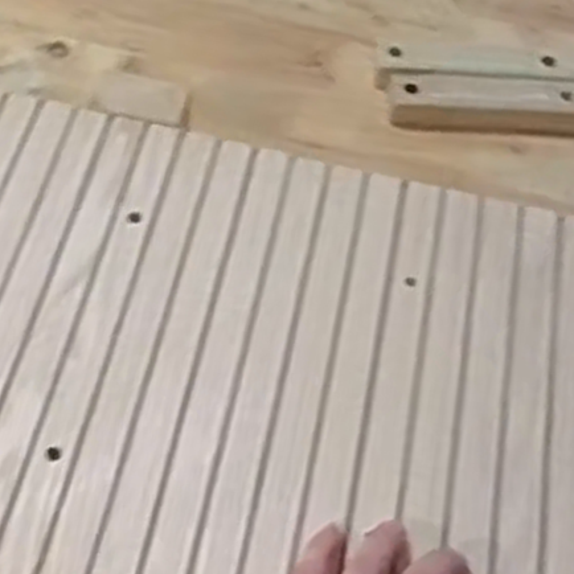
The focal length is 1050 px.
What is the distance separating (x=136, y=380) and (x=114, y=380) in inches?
0.50

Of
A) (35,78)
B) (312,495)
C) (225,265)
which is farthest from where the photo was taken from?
(35,78)

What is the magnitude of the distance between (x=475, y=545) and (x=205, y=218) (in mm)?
246

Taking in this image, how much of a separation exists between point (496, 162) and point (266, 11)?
225mm

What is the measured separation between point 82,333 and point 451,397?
215mm

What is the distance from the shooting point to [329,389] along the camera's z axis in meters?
0.61

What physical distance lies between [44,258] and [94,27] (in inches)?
10.70

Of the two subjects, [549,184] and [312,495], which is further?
[549,184]

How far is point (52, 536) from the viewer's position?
1.768 feet

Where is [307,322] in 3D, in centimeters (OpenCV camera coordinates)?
(1.1, 2.0, 62.7)

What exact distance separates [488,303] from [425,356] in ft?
0.17

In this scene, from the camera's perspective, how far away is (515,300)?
649 mm

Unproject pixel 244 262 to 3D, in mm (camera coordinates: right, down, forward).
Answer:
(-27, -15, 643)

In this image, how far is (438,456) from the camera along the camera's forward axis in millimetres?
596

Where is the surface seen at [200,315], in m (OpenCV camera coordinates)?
(-0.052, 0.017, 0.621)

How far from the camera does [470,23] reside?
0.86 metres

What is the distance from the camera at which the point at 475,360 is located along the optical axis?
628 mm

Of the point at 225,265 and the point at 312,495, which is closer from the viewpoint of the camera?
the point at 312,495

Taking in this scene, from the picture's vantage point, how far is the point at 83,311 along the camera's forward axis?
61.7 cm

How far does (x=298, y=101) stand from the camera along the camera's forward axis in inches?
31.69

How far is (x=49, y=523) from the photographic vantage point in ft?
1.78

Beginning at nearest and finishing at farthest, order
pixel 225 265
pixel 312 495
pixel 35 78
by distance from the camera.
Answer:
pixel 312 495 < pixel 225 265 < pixel 35 78
